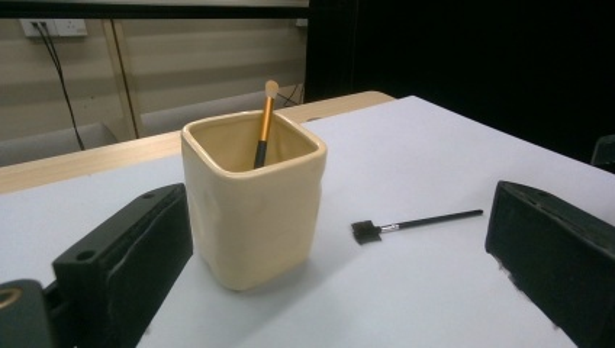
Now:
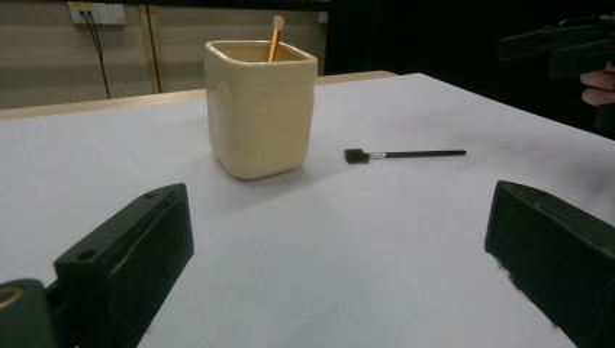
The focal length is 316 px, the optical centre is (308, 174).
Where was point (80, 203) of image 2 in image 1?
out of view
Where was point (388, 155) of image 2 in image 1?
[400, 226]
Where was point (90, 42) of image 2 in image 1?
[46, 56]
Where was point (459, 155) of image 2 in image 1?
[475, 216]
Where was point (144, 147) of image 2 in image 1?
hidden
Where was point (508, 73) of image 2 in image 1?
[495, 83]
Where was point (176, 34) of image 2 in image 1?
[145, 43]
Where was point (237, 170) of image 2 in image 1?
[230, 283]
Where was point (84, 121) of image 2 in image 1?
[32, 203]
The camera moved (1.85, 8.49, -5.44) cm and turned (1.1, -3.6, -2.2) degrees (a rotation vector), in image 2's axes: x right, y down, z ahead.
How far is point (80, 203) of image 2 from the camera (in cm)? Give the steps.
In image 1: out of view, so can't triangulate
Depth ≈ 24.8 cm
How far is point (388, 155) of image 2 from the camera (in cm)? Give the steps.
In image 1: (400, 226)
Lens distortion: small
With the camera's turn undone = (400, 226) rotated by (-1.1, 3.6, 2.2) degrees = (420, 237)
Disparity in y = 237 - 155 = 82 px
Pixels from centre = 237 - 174 = 63 px
Depth = (focal length × move down - pixels from centre × move ahead) / disparity = (316 × 8.49 - 63 × (-5.44)) / 82 = (2682.84 - (-342.72)) / 82 = 3025.56 / 82 = 36.9 cm
